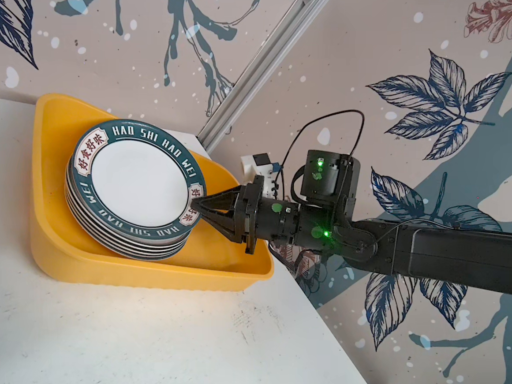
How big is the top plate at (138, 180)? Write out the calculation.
Actual span ≈ 16.6 cm
Edge pixels: (72, 158), (192, 198)
Span in the image = √((192 - 72)² + (198 - 158)²) = 126 px
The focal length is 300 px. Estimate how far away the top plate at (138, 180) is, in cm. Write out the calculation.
Depth = focal length × actual span / span in the image = 300 × 16.6 / 126 = 39.5 cm
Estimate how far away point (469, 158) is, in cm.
53.3
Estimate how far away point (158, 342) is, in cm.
35.7
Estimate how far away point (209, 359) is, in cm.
39.5
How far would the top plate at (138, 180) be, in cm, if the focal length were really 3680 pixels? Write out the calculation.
Depth = focal length × actual span / span in the image = 3680 × 16.6 / 126 = 484.8 cm
